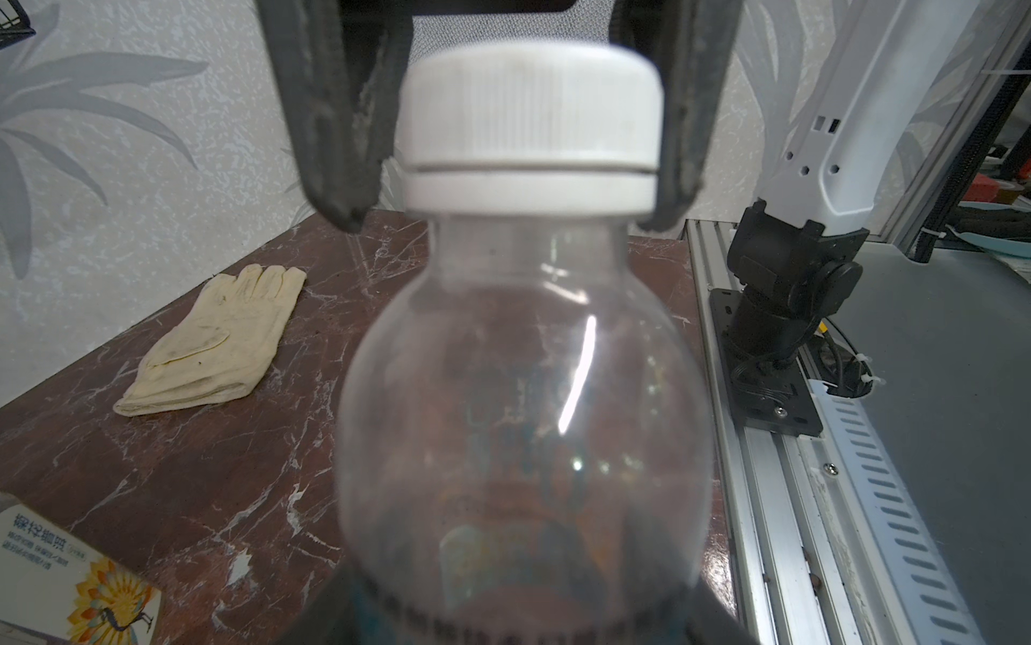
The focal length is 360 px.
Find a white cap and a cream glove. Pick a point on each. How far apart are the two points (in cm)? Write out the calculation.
White cap: at (531, 122), depth: about 4.7 cm
Cream glove: at (205, 364), depth: about 40.8 cm
Difference in the image plane: about 35.6 cm
Depth difference = 40.8 - 4.7 = 36.1 cm
Total distance = sqrt(difference in the image plane^2 + depth difference^2) = sqrt(35.6^2 + 36.1^2) = 50.7 cm
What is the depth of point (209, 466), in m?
0.32
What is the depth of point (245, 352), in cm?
42.2
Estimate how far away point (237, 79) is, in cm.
59.7
